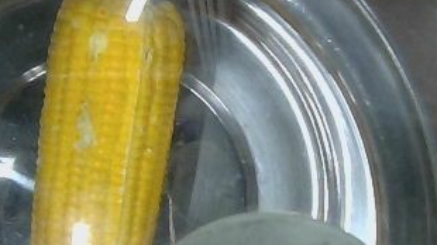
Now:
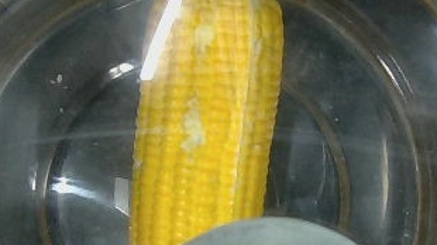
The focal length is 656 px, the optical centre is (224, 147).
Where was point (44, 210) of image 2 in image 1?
out of view
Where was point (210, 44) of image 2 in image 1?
[103, 52]
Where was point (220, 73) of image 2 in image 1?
[112, 80]
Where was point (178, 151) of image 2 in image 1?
[71, 150]
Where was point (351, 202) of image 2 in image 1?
[254, 205]
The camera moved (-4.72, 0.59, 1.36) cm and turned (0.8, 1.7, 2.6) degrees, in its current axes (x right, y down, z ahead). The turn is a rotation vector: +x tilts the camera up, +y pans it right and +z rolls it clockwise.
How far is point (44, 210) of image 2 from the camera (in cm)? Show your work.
In image 1: out of view, so can't triangulate
Estimated depth ~ 25.5 cm
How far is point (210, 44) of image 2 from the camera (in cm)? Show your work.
In image 1: (103, 52)
Lens distortion: small
Corrected for the turn = (103, 52) rotated by (-0.8, -1.7, -2.6) degrees = (79, 67)
Parallax in x = 79 - 210 = -131 px
Pixels from centre = 79 - 224 = -145 px
Depth = (focal length * move right - pixels from centre * move ahead) / parallax = (656 * (-4.72) - (-145) * 1.36) / (-131) = (-3096.32 - (-197.2)) / (-131) = -2899.12 / (-131) = 22.1 cm
